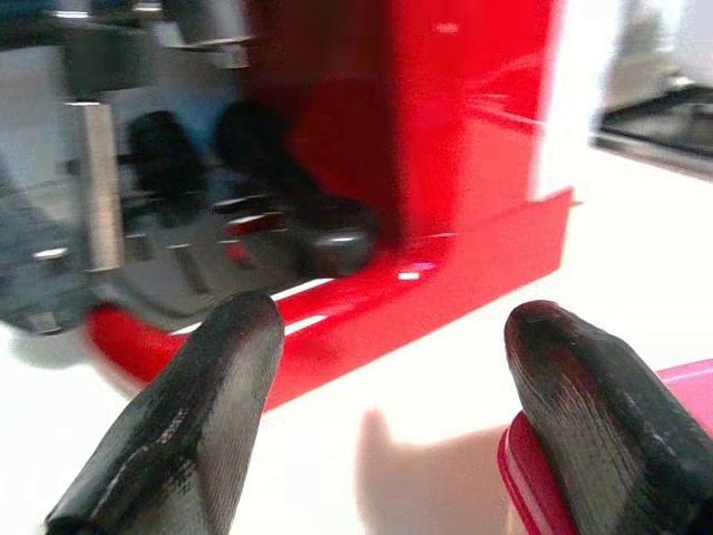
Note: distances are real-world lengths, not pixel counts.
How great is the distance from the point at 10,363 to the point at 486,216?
0.252m

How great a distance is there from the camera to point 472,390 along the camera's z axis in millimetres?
190

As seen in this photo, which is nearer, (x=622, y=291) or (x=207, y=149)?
(x=622, y=291)

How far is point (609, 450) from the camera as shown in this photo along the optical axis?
2.48 inches

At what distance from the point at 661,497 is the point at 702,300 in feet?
0.710

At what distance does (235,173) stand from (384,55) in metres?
0.155

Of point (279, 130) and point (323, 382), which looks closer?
point (323, 382)

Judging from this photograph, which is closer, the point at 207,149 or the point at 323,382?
the point at 323,382

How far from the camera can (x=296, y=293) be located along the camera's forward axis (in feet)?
0.624

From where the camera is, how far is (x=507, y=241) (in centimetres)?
21.4

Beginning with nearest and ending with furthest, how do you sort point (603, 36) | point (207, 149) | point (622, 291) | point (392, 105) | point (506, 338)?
point (506, 338)
point (392, 105)
point (603, 36)
point (622, 291)
point (207, 149)

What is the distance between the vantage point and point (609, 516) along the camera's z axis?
0.063m

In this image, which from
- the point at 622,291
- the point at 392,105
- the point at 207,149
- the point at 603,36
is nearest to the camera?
the point at 392,105

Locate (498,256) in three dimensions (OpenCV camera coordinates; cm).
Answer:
(6.8, -0.5, 21.6)

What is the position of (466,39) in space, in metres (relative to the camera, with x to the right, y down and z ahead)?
(0.037, -0.079, 0.154)

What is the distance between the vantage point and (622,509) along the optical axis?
6.1 centimetres

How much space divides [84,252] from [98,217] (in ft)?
0.076

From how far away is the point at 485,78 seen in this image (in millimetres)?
165

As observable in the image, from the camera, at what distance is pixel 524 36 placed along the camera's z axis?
0.163 m

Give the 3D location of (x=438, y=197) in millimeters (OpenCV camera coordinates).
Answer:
(33, -28, 184)

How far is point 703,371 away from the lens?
0.353 feet

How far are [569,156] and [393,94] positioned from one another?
0.102 metres

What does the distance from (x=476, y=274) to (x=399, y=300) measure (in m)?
0.044
